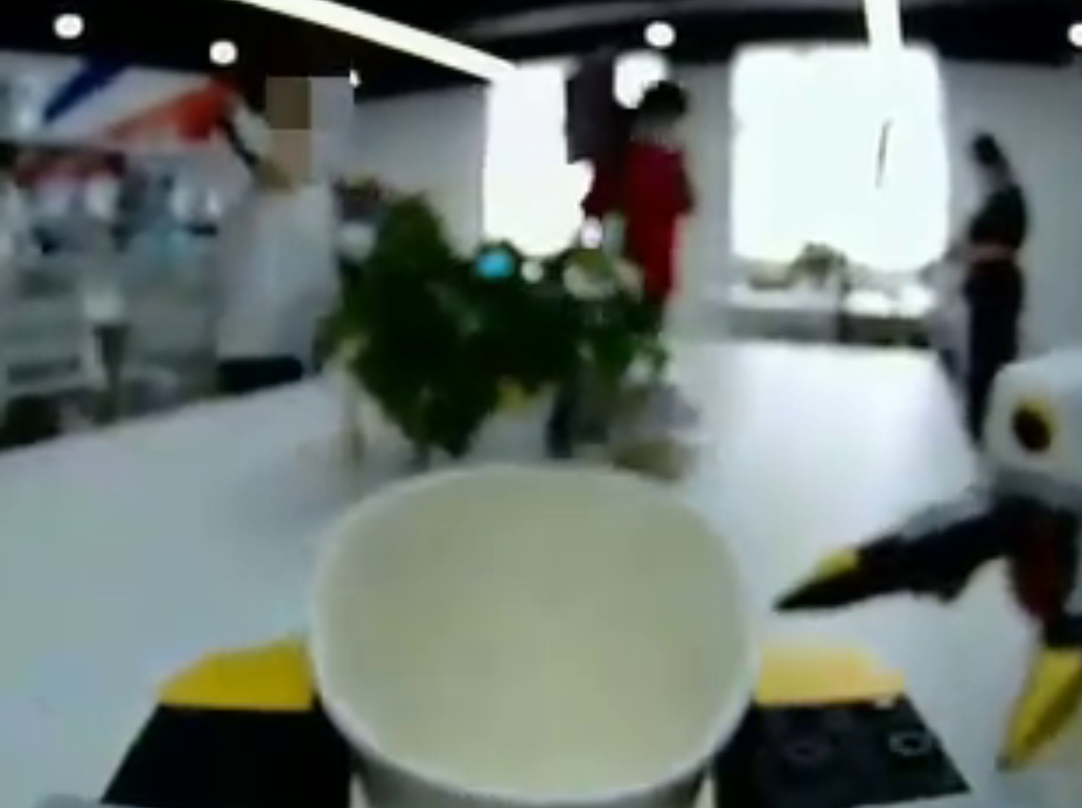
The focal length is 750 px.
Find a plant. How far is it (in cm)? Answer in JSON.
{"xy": [488, 334], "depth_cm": 75.0}
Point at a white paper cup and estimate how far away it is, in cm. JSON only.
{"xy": [530, 708], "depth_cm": 10.7}
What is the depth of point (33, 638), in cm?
43.9
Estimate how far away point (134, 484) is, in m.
0.799
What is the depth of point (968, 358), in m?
2.982
